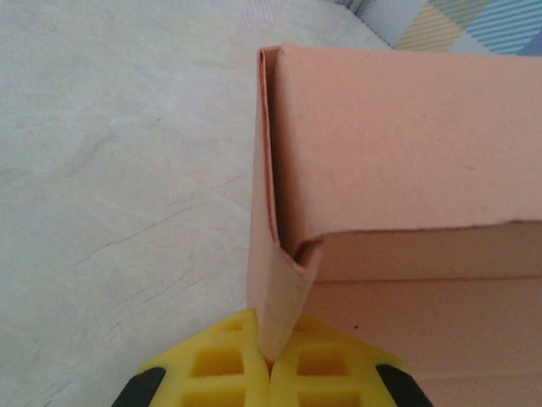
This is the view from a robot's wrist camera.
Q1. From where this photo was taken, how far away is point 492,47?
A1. 20.8 inches

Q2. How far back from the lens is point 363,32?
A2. 22.0 inches

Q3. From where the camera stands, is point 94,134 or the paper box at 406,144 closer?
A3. The paper box at 406,144

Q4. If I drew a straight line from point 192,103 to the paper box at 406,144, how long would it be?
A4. 8.4 inches

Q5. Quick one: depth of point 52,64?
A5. 8.1 inches

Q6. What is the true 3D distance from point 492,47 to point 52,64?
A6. 24.2 inches

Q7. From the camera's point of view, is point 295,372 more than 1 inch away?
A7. Yes

